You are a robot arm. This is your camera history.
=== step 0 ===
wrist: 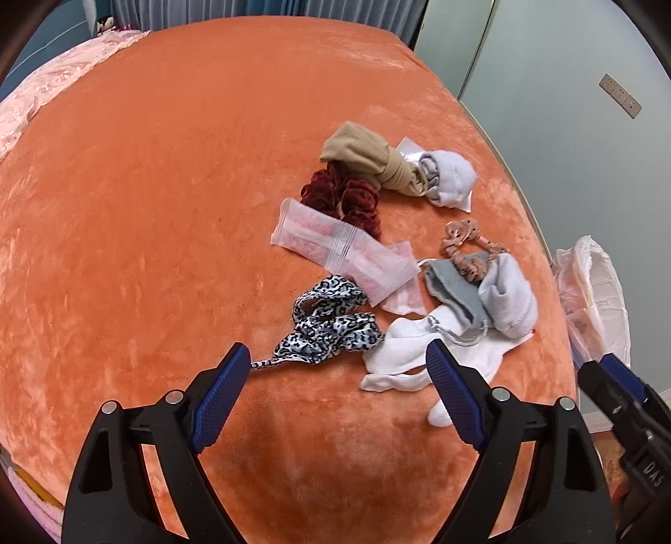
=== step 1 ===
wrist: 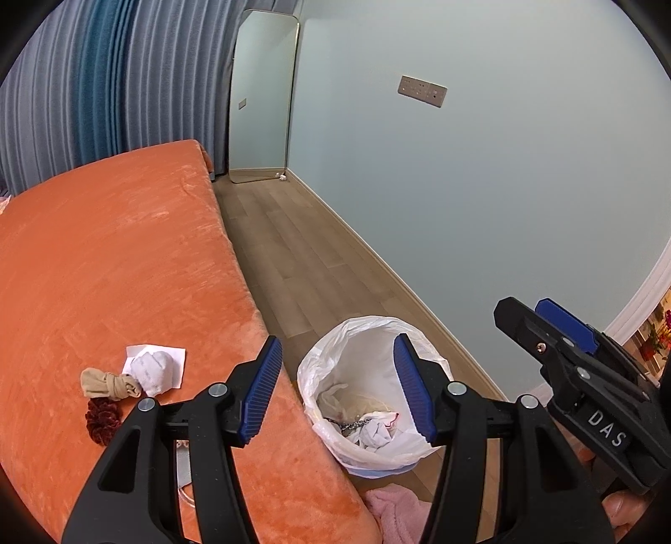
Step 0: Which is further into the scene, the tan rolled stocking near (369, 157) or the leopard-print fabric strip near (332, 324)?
It would be the tan rolled stocking.

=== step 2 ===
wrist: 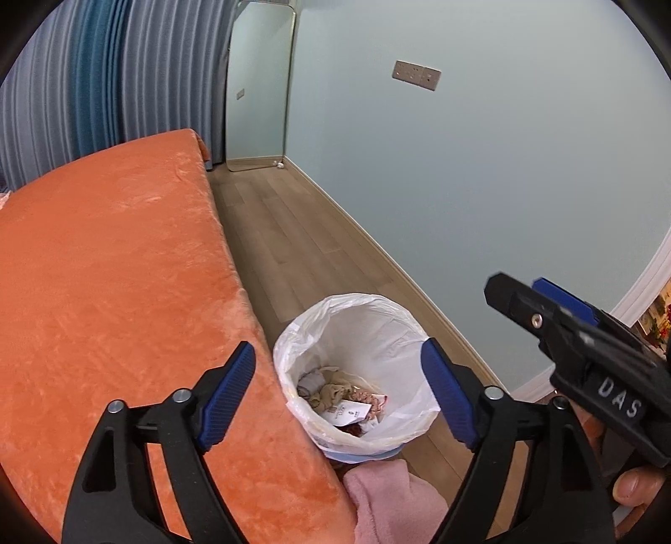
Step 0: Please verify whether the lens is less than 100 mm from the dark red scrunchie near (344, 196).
no

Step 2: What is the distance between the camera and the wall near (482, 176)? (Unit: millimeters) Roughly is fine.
About 750 mm from the camera.

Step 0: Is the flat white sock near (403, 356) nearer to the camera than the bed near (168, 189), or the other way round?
The flat white sock, it seems.

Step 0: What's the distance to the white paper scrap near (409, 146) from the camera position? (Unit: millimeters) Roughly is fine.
278 mm, roughly.

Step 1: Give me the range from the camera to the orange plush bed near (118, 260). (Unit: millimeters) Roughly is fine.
453 mm, roughly.

